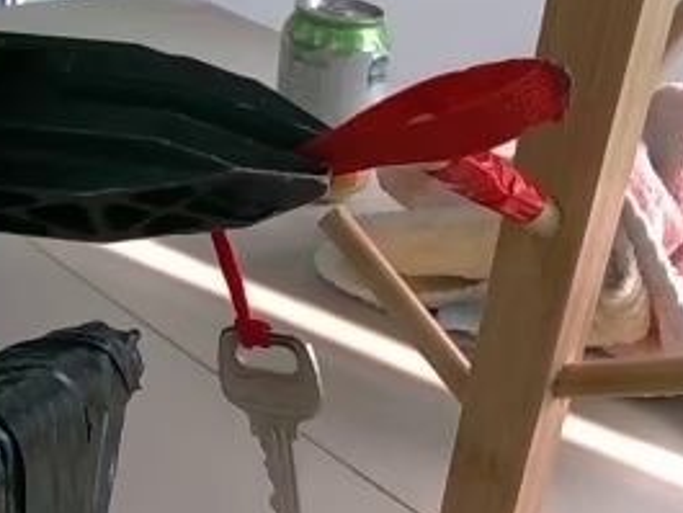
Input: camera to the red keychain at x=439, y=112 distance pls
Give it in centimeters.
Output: 15.5 cm.
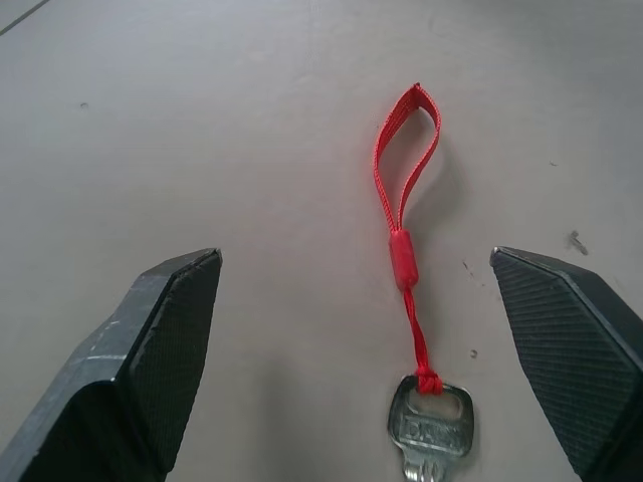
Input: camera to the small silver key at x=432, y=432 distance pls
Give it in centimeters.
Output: 11.3 cm.
